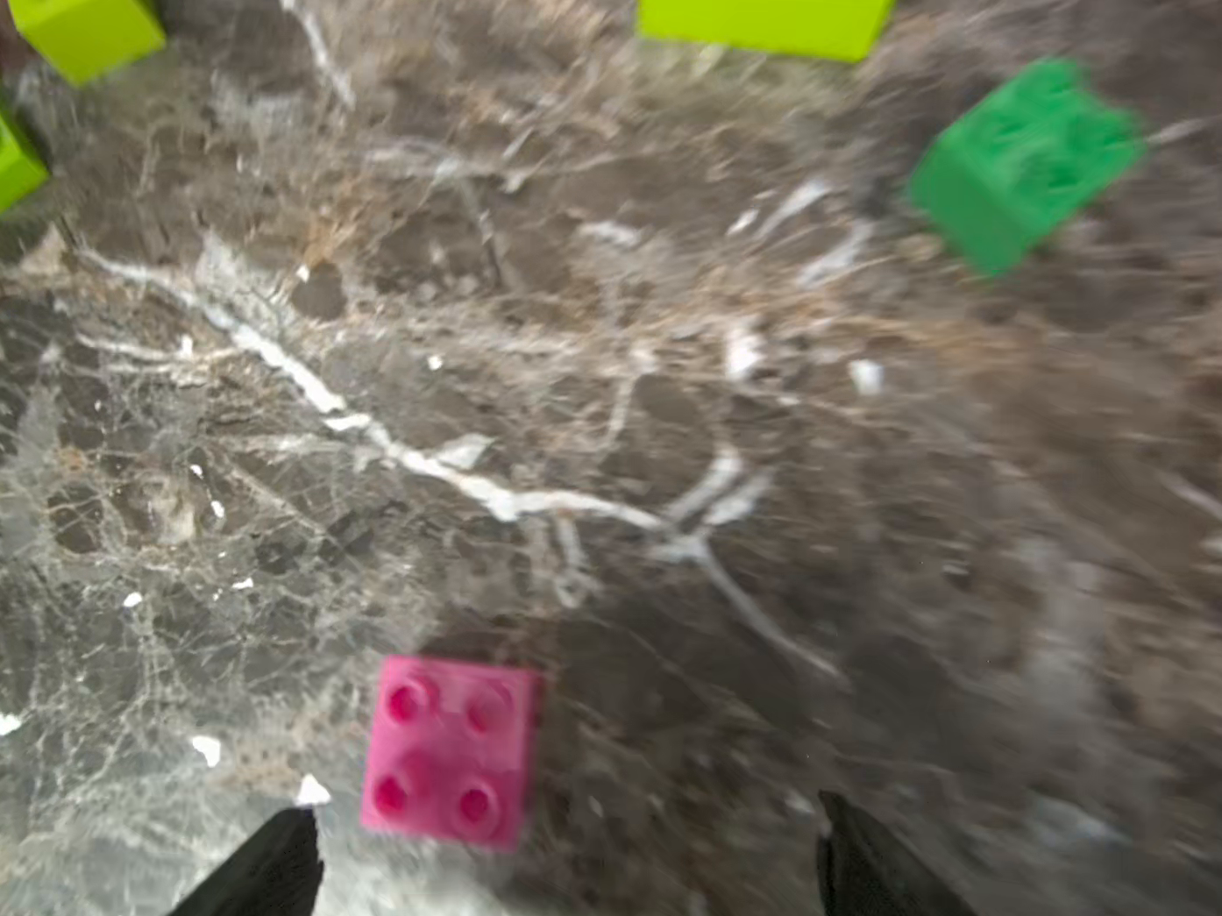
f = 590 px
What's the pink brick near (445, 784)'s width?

roughly 1.3 in

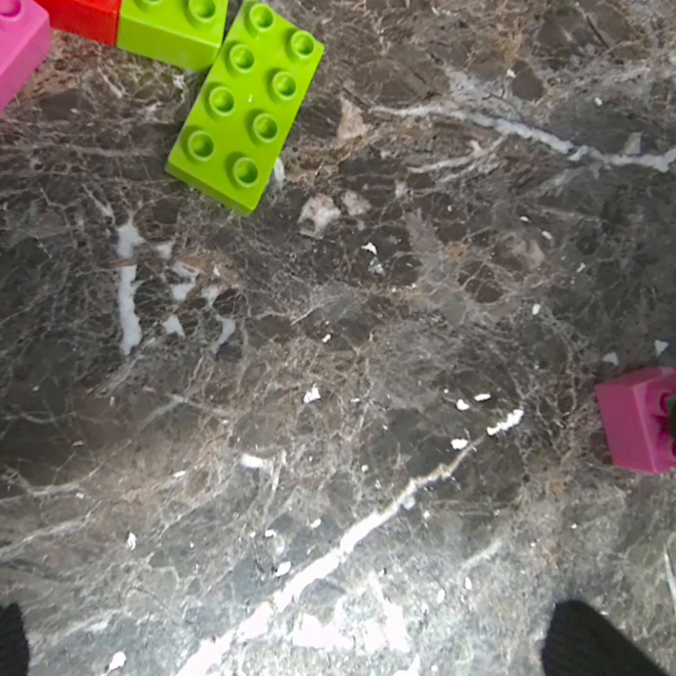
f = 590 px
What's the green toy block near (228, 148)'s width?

roughly 1.2 in

